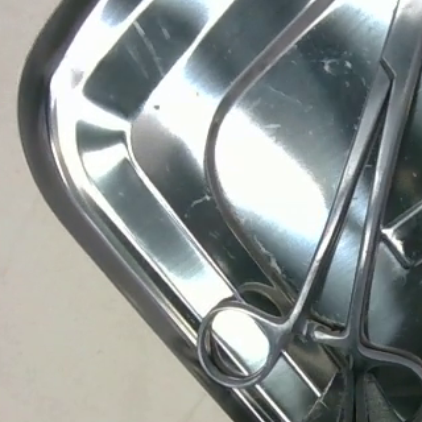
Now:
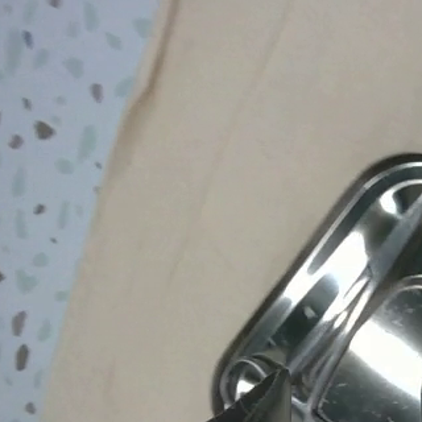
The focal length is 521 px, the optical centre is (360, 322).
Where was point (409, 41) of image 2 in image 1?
out of view
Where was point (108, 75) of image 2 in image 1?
out of view
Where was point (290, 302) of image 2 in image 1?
out of view
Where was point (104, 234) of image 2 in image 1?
out of view
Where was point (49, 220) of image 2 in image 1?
out of view
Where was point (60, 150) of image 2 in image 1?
out of view
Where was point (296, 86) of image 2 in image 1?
out of view
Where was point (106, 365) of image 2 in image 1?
out of view
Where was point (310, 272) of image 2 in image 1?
out of view
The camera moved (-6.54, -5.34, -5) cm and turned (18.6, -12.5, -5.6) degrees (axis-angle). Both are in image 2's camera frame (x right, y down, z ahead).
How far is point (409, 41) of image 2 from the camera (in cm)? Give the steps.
Match in image 1: out of view, so can't triangulate
Depth by eye ≈ 20.2 cm
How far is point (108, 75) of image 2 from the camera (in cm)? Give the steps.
Match in image 1: out of view, so can't triangulate
Depth by eye ≈ 28.3 cm
